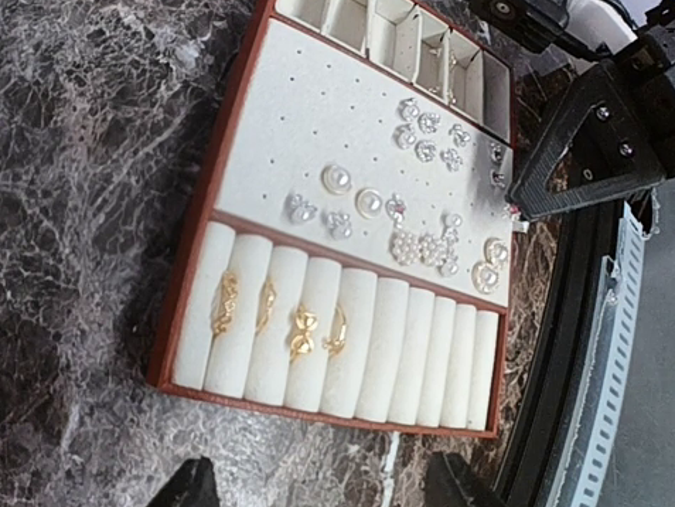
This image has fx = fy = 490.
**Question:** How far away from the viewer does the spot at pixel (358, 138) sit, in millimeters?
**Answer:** 195 millimeters

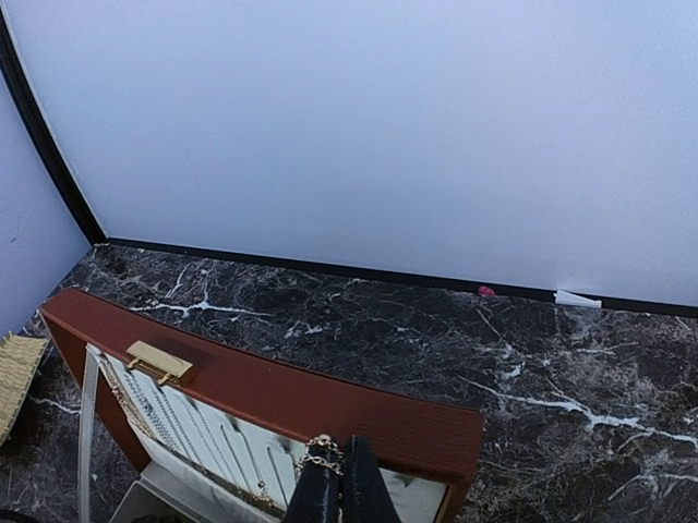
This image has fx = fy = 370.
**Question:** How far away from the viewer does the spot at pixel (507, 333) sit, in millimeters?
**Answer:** 367 millimeters

